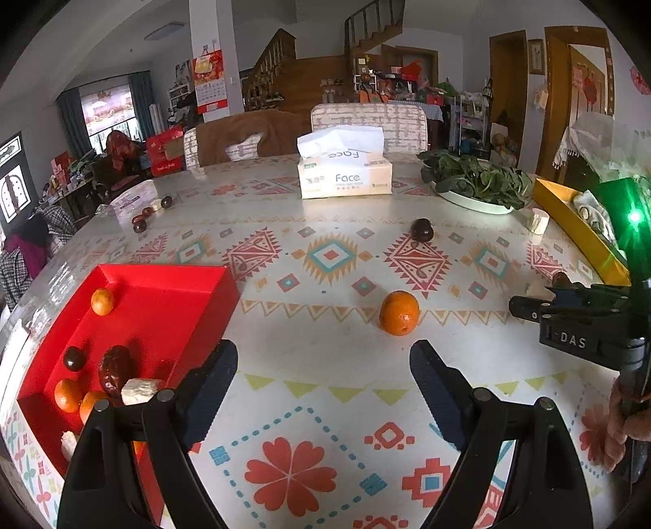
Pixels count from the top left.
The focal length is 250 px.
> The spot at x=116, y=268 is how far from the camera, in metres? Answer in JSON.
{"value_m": 0.23}
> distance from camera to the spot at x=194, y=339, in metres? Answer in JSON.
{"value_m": 0.15}
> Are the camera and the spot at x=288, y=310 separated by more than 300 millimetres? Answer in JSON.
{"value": false}
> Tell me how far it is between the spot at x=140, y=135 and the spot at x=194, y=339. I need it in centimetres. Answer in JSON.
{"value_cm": 607}
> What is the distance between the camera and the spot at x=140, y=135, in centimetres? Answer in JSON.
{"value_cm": 368}
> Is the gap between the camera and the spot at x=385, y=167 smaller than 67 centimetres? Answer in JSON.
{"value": true}
